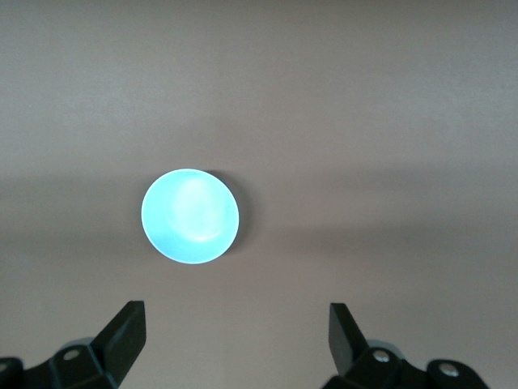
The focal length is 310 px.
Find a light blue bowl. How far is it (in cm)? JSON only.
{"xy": [189, 208], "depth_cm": 41.3}
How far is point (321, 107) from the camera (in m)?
0.391
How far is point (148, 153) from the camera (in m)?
0.412
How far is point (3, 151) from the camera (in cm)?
41.8
